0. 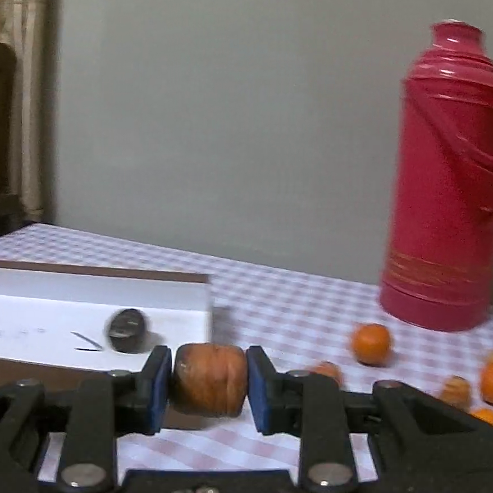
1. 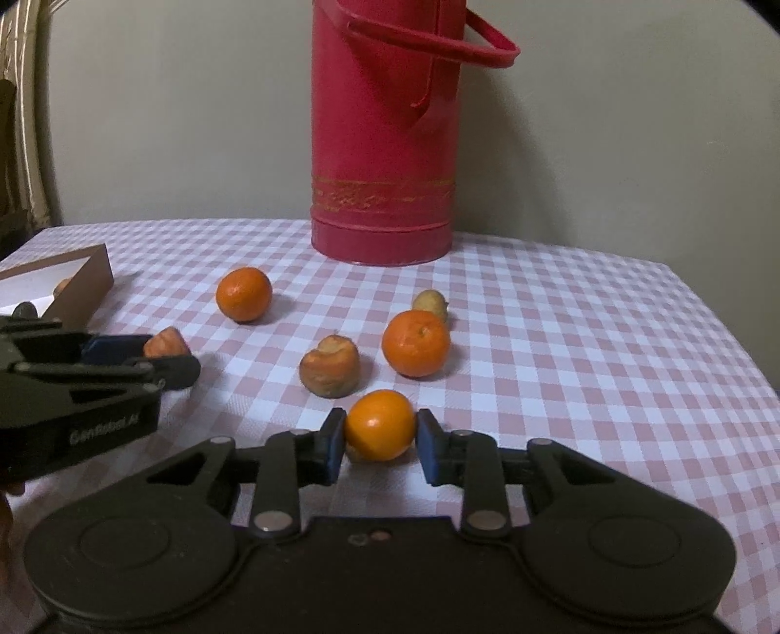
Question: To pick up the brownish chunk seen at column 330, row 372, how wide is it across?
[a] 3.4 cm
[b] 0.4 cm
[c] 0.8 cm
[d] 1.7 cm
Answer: a

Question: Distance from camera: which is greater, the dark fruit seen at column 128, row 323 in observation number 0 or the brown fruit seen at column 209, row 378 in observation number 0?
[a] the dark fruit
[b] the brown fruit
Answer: a

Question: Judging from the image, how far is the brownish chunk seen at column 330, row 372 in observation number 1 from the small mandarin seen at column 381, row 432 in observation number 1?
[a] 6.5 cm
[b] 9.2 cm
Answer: a

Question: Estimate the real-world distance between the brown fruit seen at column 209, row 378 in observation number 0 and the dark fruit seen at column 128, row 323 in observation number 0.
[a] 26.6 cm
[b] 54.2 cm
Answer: a

